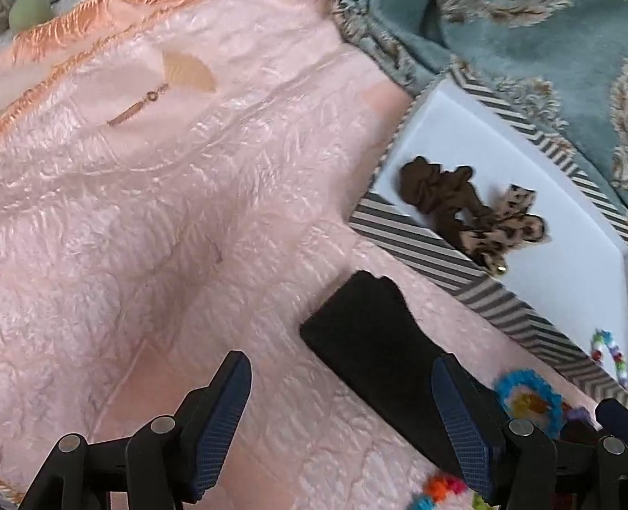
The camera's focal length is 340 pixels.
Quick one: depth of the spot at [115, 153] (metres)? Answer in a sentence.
The spot at [115, 153] sits 0.182 m from the camera.

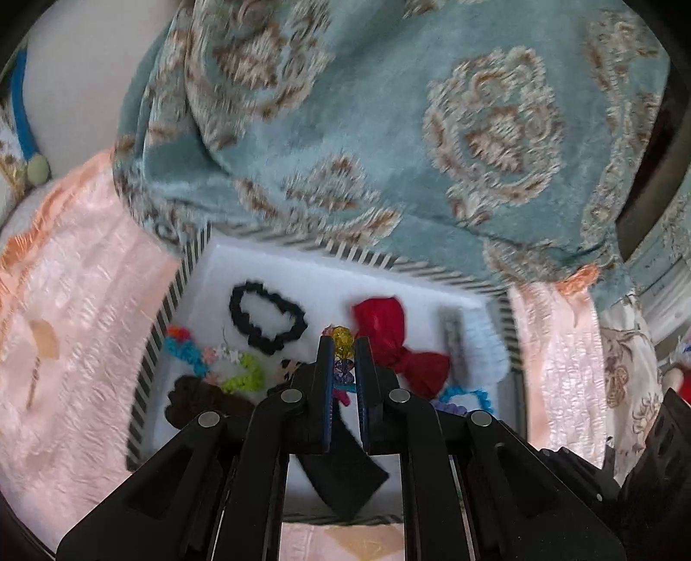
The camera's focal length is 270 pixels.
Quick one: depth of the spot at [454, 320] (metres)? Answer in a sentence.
The spot at [454, 320] sits 0.243 m from the camera.

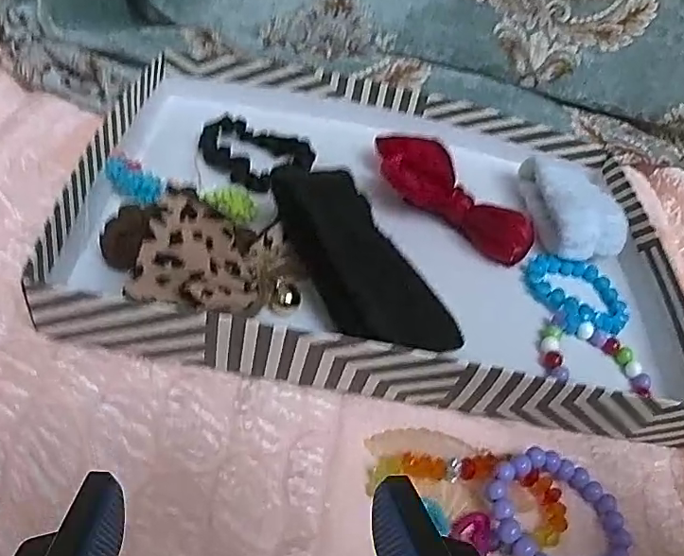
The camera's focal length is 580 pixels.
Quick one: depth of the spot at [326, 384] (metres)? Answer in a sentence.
The spot at [326, 384] sits 0.238 m from the camera.

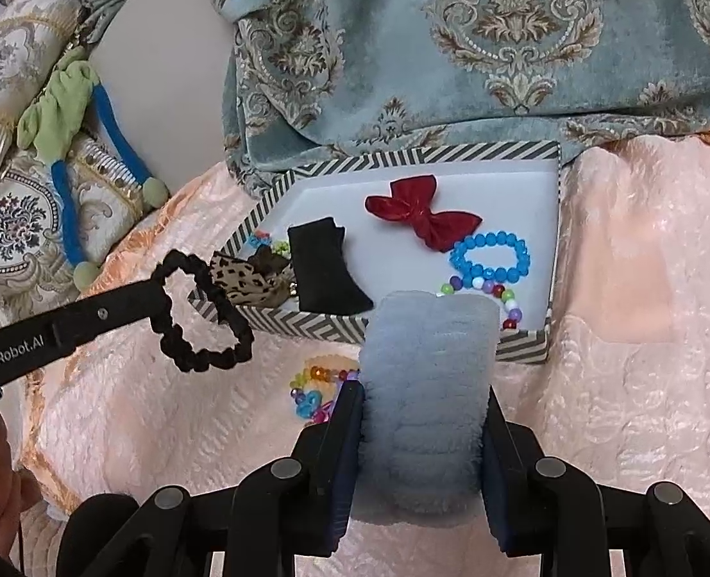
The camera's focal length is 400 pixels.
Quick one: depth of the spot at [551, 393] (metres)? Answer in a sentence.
The spot at [551, 393] sits 0.189 m from the camera.

